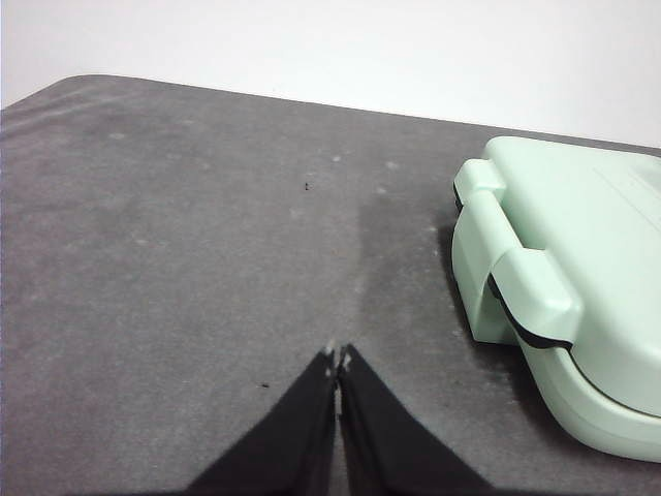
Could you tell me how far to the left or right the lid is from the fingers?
14.7 centimeters to the right

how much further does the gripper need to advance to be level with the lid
about 17.6 centimeters

